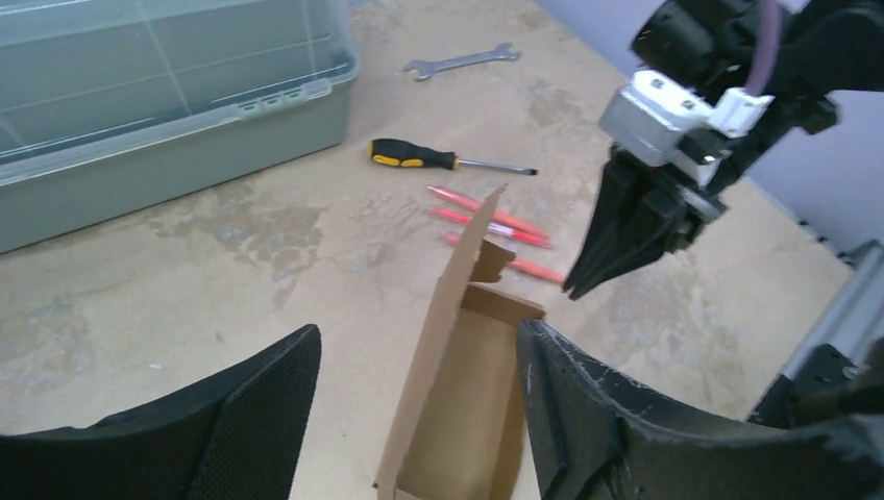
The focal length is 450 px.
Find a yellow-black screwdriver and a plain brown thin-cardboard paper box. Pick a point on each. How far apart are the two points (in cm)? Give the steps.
Yellow-black screwdriver: pixel (391, 151), depth ≈ 49.3 cm
Plain brown thin-cardboard paper box: pixel (452, 452), depth ≈ 38.2 cm
Difference across the image ≈ 29.1 cm
Depth difference = 49.3 − 38.2 = 11.1 cm
Distance = √(difference across the image² + depth difference²) = √(29.1² + 11.1²) = 31.1 cm
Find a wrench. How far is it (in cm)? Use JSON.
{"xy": [427, 68], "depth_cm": 59.7}
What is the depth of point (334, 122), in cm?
46.9
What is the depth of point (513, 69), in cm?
62.7
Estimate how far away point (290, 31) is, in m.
0.36
